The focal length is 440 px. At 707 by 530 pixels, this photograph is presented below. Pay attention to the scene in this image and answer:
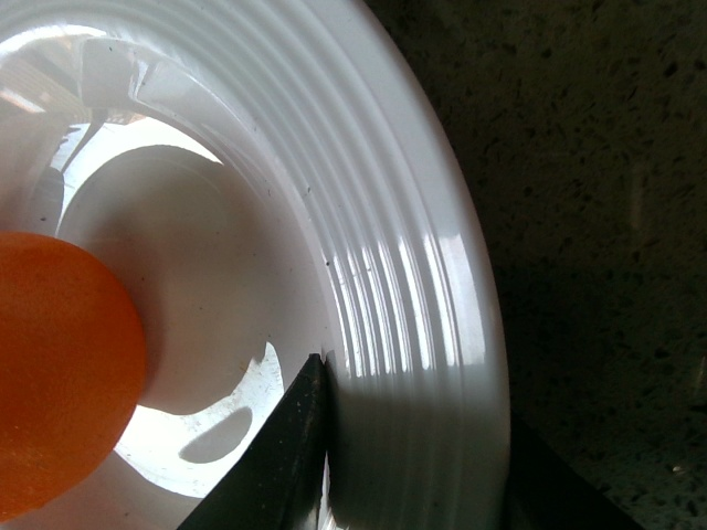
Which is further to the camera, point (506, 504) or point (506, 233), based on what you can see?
point (506, 233)

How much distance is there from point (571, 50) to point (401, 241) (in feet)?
0.17

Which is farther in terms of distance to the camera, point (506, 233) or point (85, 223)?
point (85, 223)

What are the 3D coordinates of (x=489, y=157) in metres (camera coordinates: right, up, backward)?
(0.029, 0.024, -0.092)

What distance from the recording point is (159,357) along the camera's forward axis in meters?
0.13

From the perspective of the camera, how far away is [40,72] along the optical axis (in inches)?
4.38

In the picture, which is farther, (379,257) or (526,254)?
(526,254)

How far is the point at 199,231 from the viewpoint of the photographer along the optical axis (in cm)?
11.7

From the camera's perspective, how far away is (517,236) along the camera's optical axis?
93mm

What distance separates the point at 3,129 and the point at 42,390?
81 millimetres

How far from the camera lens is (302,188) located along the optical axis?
0.258ft

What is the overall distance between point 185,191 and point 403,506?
91 mm

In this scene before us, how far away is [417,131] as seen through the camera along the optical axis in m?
0.06

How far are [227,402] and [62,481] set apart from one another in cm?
4.0

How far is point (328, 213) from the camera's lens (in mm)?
77

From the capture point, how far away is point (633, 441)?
9.1 centimetres

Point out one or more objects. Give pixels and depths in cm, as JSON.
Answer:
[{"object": "orange", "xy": [62, 377], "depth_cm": 9.8}]

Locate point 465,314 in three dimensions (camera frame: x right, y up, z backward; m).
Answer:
(0.017, -0.007, -0.066)
